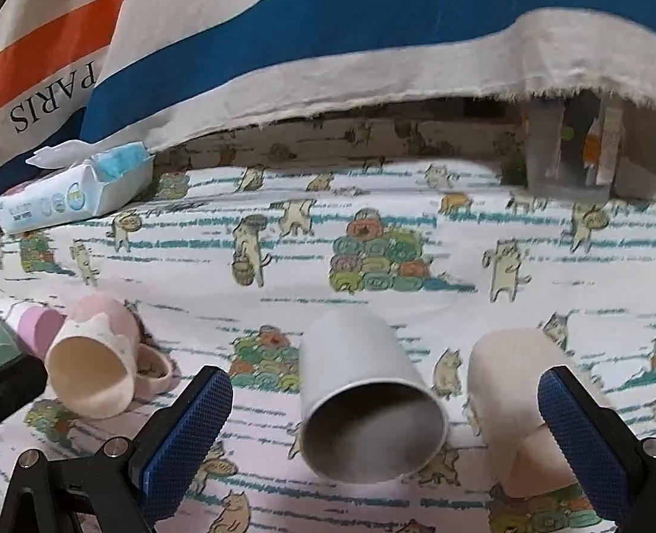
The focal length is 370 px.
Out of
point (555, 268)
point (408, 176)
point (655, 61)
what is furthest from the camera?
point (408, 176)

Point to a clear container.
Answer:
(573,157)

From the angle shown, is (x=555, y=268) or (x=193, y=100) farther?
(x=193, y=100)

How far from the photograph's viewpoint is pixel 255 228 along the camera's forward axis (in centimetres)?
27.8

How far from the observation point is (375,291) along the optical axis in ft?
0.91

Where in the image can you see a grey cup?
(369, 397)

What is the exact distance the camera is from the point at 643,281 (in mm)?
233

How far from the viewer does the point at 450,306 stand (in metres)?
0.27

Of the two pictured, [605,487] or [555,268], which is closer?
[605,487]

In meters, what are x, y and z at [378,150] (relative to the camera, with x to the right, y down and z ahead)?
(0.055, -0.130, 0.394)

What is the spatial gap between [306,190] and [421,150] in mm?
149

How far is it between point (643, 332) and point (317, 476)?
30.5 centimetres

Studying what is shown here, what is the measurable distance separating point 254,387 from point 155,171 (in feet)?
0.95

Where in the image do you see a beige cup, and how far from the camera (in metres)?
(519, 391), 0.180 metres

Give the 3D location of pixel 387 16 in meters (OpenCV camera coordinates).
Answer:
(0.040, -0.200, 0.242)

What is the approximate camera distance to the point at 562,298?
255 mm

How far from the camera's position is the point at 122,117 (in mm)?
346

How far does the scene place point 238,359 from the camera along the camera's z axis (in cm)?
32.5

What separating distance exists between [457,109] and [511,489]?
0.39 m

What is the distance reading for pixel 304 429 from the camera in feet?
0.59
